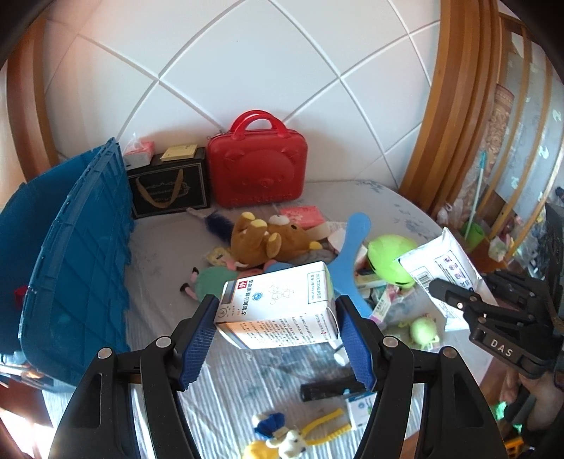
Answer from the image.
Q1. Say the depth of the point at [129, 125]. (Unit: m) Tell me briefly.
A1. Close to 0.511 m.

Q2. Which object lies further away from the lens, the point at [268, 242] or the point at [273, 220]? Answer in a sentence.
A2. It's the point at [273, 220].

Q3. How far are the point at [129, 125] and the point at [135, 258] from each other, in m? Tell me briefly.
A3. Estimated: 0.434 m.

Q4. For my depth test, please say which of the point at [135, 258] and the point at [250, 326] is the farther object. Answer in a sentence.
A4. I'd go with the point at [135, 258].

